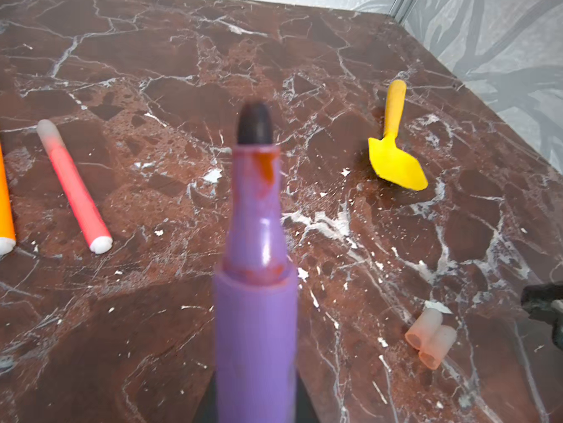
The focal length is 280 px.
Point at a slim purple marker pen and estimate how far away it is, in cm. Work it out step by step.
Position in the image: (271, 375)
Edges: (213, 284), (297, 284)
Span in the image = 297 - 213 = 84 px
Real span ≈ 1.4 cm
Depth = focal length * real span / span in the image = 280 * 1.4 / 84 = 4.7 cm
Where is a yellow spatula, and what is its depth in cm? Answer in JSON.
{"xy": [394, 165], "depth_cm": 34.9}
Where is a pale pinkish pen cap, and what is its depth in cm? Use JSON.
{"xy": [420, 333], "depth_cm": 23.3}
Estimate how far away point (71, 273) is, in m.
0.20
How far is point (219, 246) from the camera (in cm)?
24.4
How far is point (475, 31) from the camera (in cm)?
59.4
